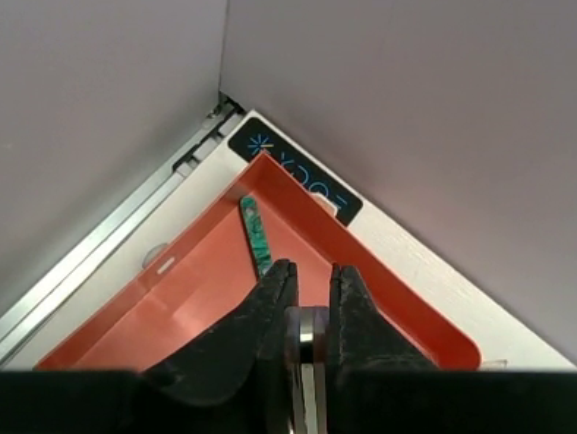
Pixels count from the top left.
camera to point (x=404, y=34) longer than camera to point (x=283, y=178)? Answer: no
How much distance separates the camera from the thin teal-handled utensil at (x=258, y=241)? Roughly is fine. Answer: 41 cm
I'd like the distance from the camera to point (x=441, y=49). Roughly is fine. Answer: 29 cm
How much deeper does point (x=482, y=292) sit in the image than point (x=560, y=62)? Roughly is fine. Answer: 19 cm
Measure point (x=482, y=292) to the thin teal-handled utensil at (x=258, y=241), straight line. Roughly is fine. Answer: 18 cm
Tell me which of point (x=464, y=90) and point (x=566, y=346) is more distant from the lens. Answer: point (x=566, y=346)
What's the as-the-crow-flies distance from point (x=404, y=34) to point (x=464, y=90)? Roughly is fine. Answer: 4 cm
